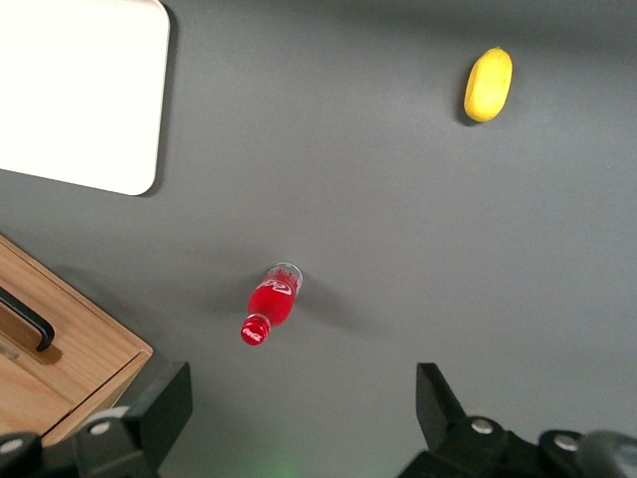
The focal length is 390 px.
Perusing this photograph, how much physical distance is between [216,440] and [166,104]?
55.5cm

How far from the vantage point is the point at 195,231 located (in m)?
0.581

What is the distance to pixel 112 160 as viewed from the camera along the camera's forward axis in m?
0.560

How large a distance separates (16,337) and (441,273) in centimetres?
57.6

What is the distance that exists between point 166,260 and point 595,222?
63.9 cm

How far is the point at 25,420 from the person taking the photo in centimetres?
40.7

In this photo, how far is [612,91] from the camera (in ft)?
1.674

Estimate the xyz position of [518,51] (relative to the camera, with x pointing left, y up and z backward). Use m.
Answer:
(-0.260, 0.251, -0.506)

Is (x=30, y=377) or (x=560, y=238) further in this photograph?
(x=560, y=238)

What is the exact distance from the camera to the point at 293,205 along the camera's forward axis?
1.851ft

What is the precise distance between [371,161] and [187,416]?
0.458 m

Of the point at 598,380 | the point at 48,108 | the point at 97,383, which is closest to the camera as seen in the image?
the point at 97,383

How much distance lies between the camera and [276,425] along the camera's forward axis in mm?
644

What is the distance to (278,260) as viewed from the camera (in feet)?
1.913

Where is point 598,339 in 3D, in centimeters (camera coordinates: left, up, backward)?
(-42.3, -15.3, -58.2)

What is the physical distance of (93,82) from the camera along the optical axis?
1.770 feet

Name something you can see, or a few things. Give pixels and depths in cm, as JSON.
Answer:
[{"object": "black handle", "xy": [30, 318], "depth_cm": 47.5}, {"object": "cabinet", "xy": [70, 344], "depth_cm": 52.5}]

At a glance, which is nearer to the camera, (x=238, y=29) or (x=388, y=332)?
(x=238, y=29)
